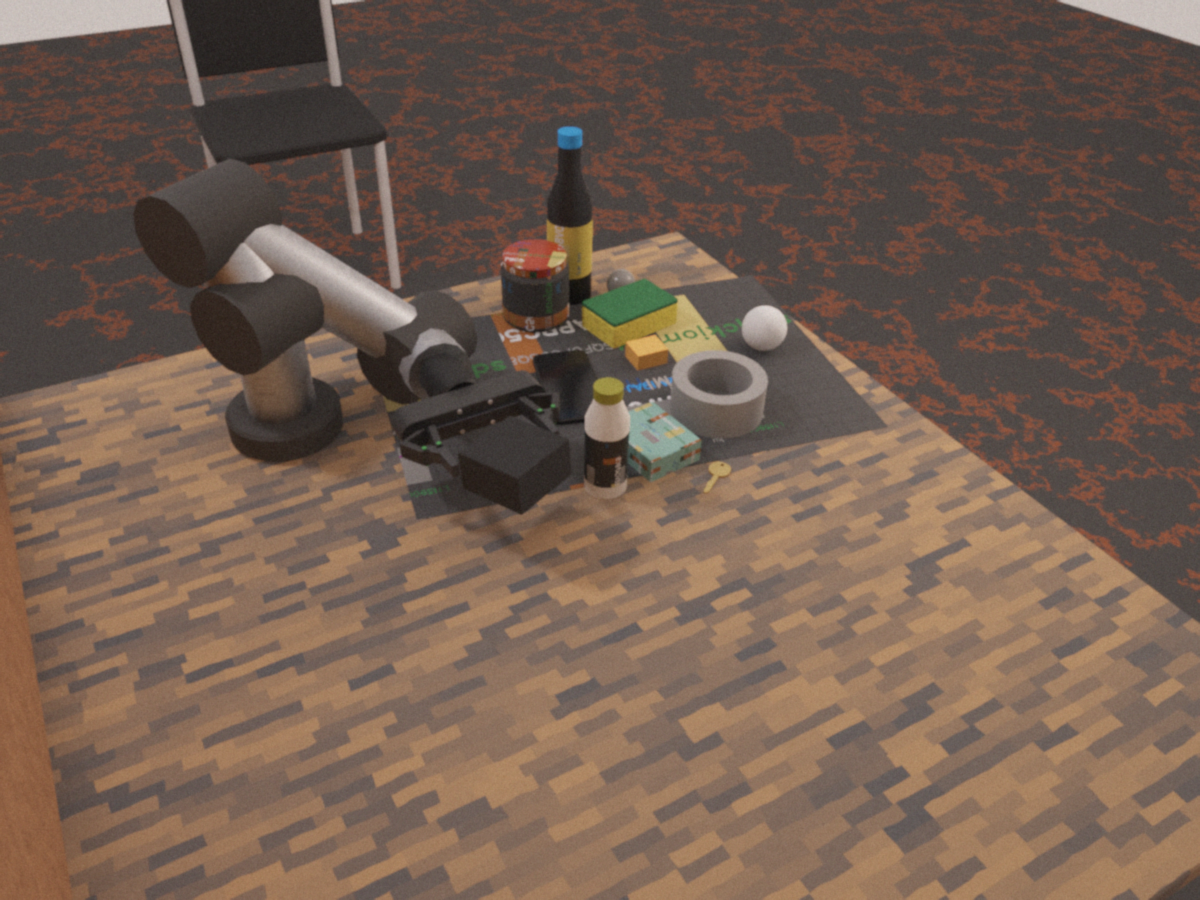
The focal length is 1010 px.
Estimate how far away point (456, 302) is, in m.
1.163
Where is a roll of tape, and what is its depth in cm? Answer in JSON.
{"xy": [718, 409], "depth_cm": 112.4}
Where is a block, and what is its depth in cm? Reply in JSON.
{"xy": [646, 352], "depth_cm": 124.8}
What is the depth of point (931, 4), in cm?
534.6
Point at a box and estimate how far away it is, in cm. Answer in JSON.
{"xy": [659, 443], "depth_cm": 109.3}
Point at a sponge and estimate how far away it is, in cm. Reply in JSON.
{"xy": [629, 312], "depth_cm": 128.9}
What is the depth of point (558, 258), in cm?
127.9
